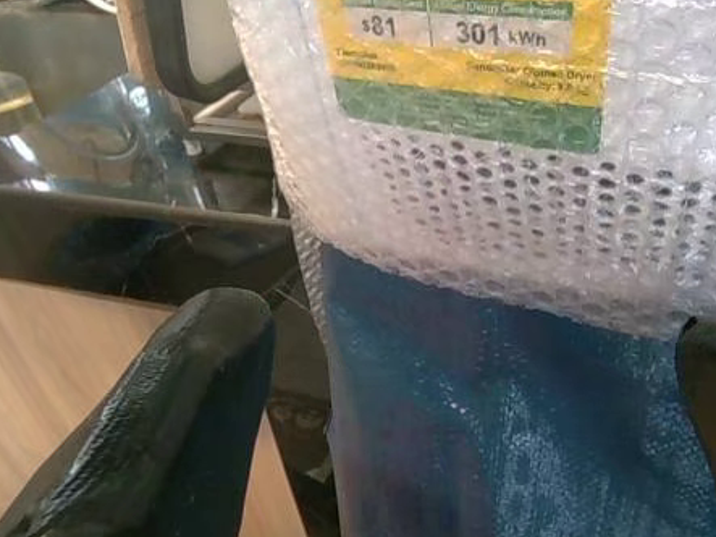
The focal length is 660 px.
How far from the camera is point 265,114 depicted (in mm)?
237

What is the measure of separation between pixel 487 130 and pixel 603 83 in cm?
3.5

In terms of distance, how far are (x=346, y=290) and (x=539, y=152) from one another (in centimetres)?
13.1

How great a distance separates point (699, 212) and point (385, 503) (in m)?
0.240

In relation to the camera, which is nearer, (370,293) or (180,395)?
(180,395)

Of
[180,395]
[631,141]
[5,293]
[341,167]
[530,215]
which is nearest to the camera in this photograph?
[180,395]

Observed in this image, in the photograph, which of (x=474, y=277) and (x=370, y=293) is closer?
(x=474, y=277)

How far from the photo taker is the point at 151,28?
35.8 centimetres

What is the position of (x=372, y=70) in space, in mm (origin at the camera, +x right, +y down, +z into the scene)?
(4, -57, 186)

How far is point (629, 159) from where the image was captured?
0.163 meters

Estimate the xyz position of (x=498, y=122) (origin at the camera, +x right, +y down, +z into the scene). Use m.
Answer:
(0.038, -0.040, 0.175)

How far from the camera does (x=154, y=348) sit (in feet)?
0.253

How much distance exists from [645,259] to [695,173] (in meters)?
0.033

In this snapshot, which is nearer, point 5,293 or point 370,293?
point 370,293

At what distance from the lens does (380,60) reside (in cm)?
18.2

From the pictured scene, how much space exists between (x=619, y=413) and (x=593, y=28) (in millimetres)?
147

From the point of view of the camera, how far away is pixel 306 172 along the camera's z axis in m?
0.237

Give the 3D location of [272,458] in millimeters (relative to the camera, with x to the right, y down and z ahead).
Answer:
(-73, 165, 574)

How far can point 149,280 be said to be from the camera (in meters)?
0.512

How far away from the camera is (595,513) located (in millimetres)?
262

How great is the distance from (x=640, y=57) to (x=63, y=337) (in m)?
0.562

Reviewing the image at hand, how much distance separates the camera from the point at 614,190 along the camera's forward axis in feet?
0.561

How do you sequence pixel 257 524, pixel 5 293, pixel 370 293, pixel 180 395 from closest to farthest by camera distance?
pixel 180 395 → pixel 370 293 → pixel 5 293 → pixel 257 524
